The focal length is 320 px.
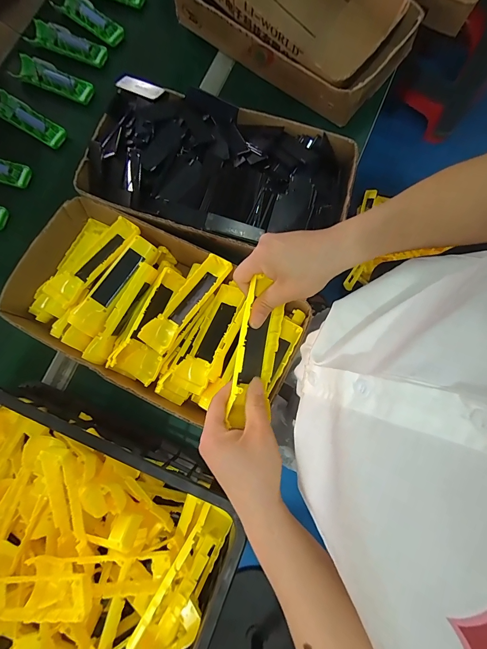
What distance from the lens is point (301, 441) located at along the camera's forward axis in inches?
11.04

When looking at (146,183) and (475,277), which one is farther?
(146,183)

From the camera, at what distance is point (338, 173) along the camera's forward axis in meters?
0.525

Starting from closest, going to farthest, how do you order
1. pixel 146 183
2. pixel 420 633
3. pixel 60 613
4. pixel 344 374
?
pixel 420 633, pixel 344 374, pixel 60 613, pixel 146 183

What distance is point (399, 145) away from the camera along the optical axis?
1.492 metres

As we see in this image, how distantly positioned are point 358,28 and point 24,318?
33.12 inches

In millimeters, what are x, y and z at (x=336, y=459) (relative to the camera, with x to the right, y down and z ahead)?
(65, 95, 227)

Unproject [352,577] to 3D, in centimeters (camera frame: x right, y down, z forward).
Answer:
(6.7, 15.5, 19.8)

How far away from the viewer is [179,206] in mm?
513

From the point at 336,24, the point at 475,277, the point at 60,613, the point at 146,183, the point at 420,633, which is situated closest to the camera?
the point at 420,633

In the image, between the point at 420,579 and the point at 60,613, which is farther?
the point at 60,613

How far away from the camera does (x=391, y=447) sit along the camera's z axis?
0.655 feet

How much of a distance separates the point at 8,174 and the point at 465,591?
0.817 metres

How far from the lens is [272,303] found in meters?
0.325

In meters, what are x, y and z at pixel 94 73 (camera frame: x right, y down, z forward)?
(-0.308, -0.518, 0.667)

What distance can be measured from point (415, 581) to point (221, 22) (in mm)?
809

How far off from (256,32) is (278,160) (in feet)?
0.851

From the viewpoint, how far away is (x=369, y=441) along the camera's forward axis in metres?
0.211

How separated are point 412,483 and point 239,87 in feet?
2.499

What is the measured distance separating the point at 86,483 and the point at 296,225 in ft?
1.488

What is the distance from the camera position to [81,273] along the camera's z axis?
0.502 metres

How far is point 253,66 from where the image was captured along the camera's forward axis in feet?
2.031
